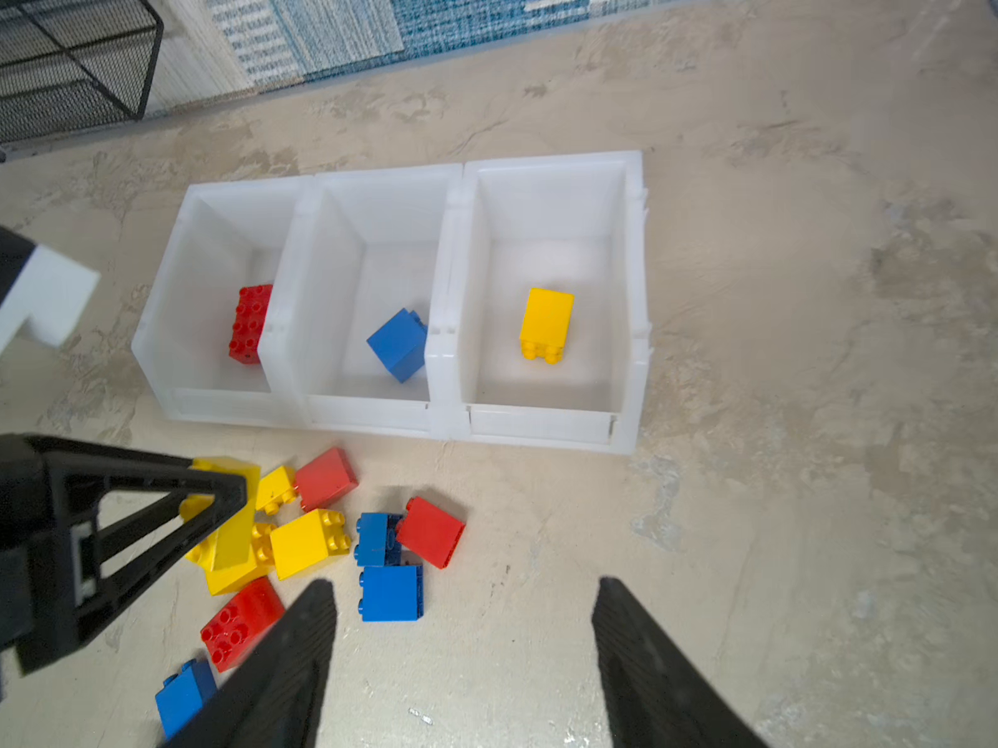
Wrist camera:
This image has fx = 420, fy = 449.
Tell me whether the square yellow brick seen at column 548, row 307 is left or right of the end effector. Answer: Right.
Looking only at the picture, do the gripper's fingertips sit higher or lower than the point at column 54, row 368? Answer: Lower.
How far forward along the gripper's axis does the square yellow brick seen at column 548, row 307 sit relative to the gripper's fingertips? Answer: 22.6 centimeters.
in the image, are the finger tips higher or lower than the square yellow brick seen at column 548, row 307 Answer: Lower.
